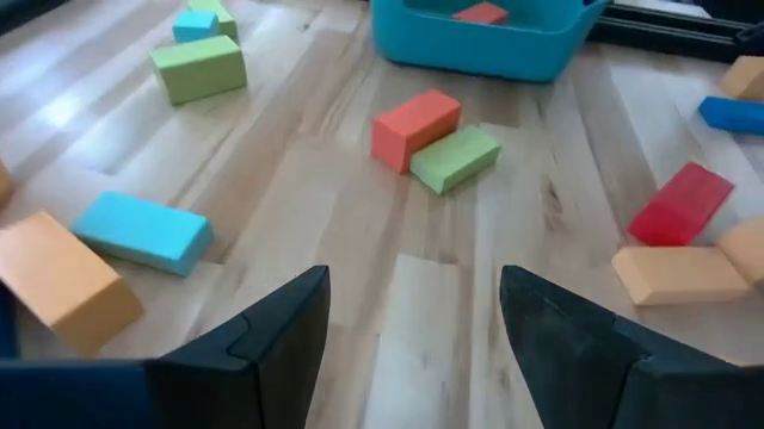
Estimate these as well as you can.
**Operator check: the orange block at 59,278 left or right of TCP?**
left

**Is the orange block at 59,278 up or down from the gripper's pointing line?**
down

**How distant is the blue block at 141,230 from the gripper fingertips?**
15.7 centimeters

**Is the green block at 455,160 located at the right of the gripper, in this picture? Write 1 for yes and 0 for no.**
1

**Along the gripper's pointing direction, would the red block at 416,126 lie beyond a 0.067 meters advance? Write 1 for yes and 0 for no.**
1

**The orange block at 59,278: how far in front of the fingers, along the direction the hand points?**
4.3 centimeters

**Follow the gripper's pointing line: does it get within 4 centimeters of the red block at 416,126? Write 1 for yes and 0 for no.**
1

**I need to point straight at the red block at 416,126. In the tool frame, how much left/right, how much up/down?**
1.0 centimeters to the right; 2.5 centimeters up

